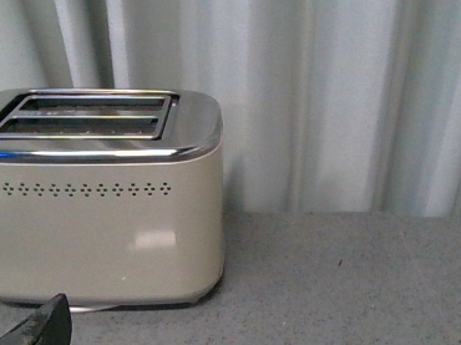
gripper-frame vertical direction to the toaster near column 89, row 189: down
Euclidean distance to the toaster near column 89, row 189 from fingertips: 338mm
